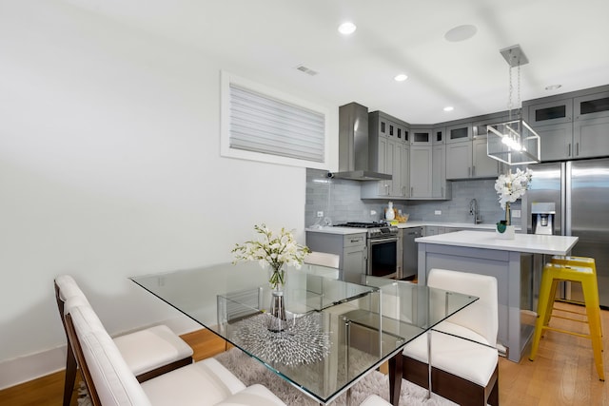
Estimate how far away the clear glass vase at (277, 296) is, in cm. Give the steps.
Opposite edges: (277, 270), (277, 332)
Physical size ≈ 29.7 cm
Size in the image = 332 − 270 = 62 px
Focal length ≈ 290 px
Distance from the camera = focal length × physical size ÷ size in the image = 290 × 29.7 ÷ 62 = 138.9 cm
